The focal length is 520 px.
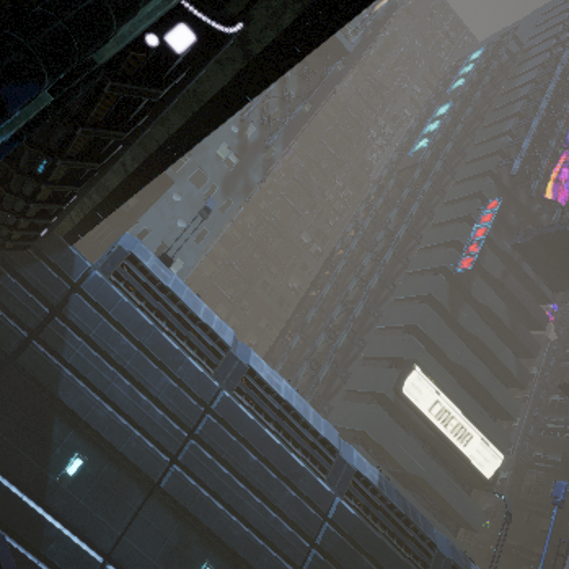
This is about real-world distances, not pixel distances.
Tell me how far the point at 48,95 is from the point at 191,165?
3195 cm

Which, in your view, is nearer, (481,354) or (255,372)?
(255,372)

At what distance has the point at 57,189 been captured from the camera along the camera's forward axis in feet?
28.9

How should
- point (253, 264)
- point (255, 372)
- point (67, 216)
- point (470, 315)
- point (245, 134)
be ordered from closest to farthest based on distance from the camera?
point (67, 216) < point (255, 372) < point (245, 134) < point (470, 315) < point (253, 264)

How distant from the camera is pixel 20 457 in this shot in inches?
577

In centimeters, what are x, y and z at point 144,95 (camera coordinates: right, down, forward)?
(-162, -219, 561)

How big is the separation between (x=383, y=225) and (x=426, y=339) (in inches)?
495

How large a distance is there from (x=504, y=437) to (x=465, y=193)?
20.3 m

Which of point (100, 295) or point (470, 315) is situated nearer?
point (100, 295)

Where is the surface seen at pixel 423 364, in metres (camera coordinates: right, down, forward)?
(9.59, 5.36, 40.79)

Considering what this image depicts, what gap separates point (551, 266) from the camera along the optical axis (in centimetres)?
4685

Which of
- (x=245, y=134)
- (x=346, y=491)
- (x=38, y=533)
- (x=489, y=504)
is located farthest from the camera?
(x=489, y=504)

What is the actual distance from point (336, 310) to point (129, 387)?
30491 millimetres

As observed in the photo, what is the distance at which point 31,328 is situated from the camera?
14900 millimetres

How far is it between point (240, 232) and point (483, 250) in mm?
29636

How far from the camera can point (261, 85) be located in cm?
678

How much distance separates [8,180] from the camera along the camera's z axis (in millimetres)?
9347

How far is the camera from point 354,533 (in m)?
20.8

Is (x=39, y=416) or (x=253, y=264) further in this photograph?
(x=253, y=264)

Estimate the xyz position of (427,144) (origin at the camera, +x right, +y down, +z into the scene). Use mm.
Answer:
(14806, -15164, 56419)

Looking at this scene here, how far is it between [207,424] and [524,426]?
4887cm

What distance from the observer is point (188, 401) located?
17564mm

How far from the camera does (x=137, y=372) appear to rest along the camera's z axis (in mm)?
16656
